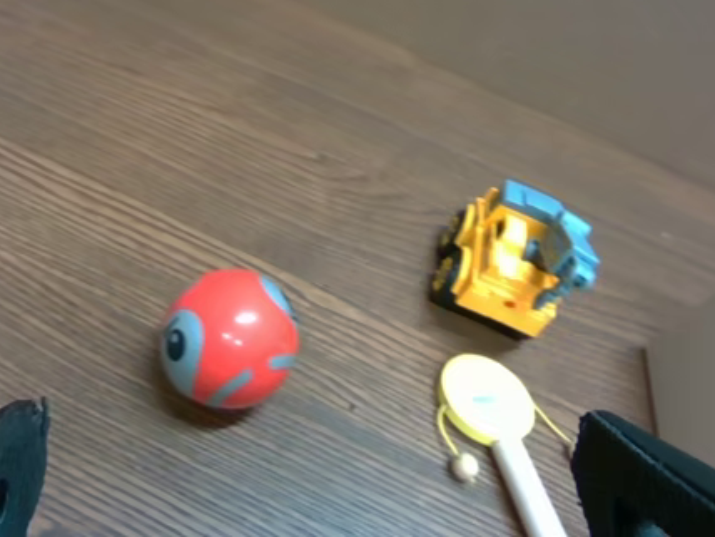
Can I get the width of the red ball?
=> The span of the red ball from edge to edge is 5.5 centimetres.
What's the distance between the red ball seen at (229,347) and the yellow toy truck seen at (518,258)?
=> Going straight from the red ball seen at (229,347) to the yellow toy truck seen at (518,258) covers 16.7 centimetres.
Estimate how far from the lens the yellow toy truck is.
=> The z-distance from the camera to the yellow toy truck is 29.1 centimetres.
